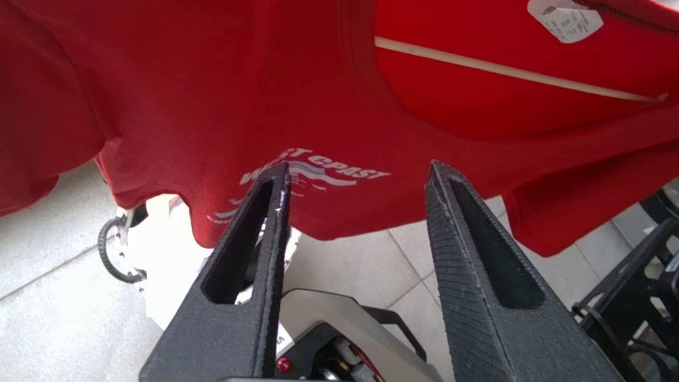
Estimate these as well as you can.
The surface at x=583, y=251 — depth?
66.2 in or so.
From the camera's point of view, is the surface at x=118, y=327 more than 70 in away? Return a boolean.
false
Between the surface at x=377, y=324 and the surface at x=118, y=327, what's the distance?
They're about 26.5 in apart.
